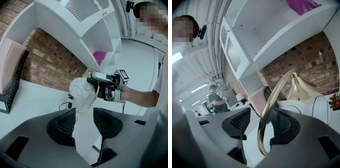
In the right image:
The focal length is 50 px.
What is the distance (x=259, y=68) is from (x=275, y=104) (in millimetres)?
443

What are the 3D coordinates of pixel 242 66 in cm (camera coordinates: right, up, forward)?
(-8.6, 10.8, 28.8)

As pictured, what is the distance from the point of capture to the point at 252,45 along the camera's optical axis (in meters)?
0.262

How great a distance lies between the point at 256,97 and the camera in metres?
0.446

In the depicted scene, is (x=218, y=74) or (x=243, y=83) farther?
(x=218, y=74)

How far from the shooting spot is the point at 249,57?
0.230 metres

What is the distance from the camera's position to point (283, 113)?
0.060 metres

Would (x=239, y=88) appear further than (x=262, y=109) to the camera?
Yes

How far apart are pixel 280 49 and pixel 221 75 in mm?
3608

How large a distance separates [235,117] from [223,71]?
3.480m

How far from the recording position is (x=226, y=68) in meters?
1.856

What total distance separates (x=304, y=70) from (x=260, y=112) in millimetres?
540

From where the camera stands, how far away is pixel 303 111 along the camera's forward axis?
0.282 m

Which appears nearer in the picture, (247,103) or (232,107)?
(247,103)

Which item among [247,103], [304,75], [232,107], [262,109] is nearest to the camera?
[304,75]

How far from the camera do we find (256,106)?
42.0 cm

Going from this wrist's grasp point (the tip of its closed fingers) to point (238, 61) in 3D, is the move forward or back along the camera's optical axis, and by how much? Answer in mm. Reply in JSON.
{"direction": "forward", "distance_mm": 215}

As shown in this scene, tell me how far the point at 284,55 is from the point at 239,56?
369 millimetres

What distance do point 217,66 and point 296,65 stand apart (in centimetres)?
259.3

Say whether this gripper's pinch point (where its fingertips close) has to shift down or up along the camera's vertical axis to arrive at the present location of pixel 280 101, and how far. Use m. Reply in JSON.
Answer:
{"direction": "down", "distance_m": 0.154}

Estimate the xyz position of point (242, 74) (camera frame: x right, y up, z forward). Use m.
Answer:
(-0.097, 0.069, 0.336)

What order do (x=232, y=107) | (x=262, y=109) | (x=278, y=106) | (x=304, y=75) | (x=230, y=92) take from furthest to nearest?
(x=230, y=92)
(x=232, y=107)
(x=278, y=106)
(x=262, y=109)
(x=304, y=75)

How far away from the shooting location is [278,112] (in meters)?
0.068

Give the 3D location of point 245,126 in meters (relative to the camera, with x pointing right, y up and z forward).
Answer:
(-0.020, -0.076, 0.072)

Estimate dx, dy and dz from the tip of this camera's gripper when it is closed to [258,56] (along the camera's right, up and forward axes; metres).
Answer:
(0.007, 0.168, 0.086)

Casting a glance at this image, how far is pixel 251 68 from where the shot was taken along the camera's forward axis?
314 millimetres

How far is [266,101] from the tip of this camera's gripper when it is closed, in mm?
422
